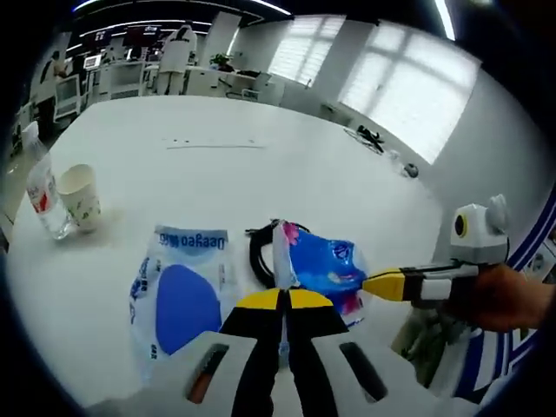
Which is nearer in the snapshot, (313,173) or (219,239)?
(219,239)

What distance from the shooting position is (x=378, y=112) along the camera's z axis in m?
2.09

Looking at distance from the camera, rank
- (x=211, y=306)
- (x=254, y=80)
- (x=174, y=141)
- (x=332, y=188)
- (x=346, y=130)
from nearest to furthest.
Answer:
(x=211, y=306) < (x=174, y=141) < (x=332, y=188) < (x=346, y=130) < (x=254, y=80)

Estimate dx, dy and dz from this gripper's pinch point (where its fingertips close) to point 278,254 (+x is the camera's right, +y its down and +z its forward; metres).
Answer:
(-0.002, -0.014, 0.014)

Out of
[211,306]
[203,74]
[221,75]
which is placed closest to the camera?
[211,306]

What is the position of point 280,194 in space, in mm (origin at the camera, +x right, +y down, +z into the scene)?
(-9, -27, 387)

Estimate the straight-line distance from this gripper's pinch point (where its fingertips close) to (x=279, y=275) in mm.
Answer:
5

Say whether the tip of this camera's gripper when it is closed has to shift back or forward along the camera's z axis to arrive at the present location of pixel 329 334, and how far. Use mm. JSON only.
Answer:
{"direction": "back", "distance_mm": 67}

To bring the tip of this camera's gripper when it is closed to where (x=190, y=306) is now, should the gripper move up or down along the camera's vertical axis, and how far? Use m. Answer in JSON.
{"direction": "down", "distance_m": 0.058}

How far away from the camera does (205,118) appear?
1.829ft

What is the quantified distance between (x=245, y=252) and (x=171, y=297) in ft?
0.41

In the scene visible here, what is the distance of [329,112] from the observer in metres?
2.06

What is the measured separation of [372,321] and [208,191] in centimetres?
36.3

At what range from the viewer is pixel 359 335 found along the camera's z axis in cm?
5.4

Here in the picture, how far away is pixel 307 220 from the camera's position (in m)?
0.36

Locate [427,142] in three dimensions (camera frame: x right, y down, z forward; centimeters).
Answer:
(179.0, -80.1, 167.3)

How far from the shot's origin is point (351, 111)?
238.7cm

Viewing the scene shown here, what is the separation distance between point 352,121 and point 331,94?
0.66 meters

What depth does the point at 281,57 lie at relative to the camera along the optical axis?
10.700 feet

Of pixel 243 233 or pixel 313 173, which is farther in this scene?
pixel 313 173

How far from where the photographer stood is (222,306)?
180mm

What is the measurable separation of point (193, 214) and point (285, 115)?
2.889ft

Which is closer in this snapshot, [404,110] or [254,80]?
[404,110]

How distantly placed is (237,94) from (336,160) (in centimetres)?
297.7

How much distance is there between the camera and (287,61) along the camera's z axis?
3.16 metres

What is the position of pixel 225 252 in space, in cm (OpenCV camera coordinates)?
(-7.6, 5.8, 22.5)

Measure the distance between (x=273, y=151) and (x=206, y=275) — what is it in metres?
0.42
